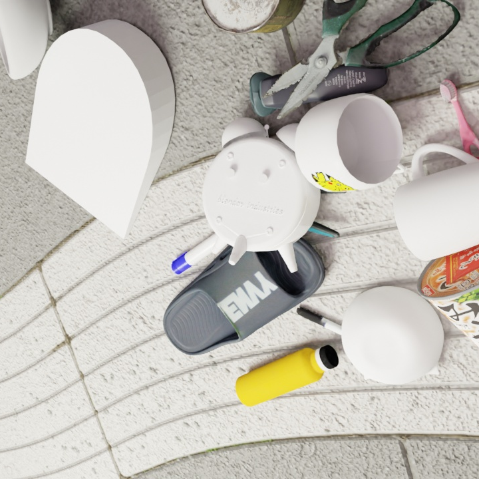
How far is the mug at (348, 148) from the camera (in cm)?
61.8
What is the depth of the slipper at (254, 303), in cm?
76.4
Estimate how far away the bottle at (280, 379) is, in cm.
77.8
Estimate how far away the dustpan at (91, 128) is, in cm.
80.2
